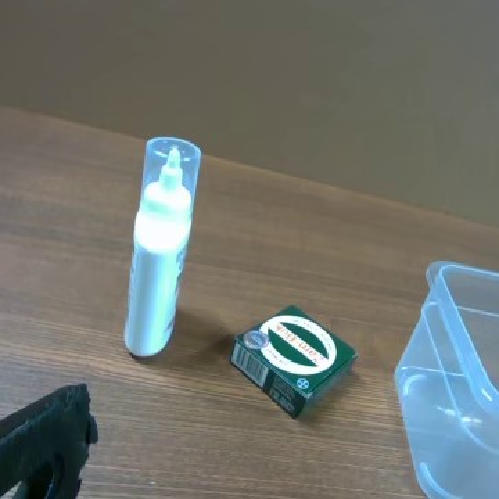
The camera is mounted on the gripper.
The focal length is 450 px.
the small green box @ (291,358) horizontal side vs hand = left
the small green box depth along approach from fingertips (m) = 0.16
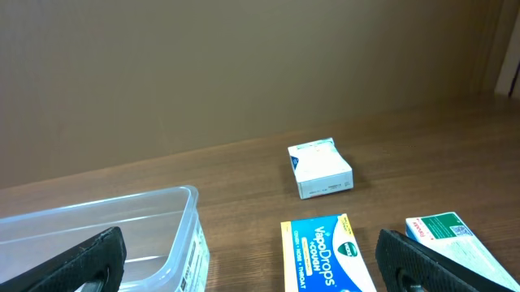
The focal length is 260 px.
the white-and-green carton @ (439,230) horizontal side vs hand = right
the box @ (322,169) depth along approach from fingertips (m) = 0.27
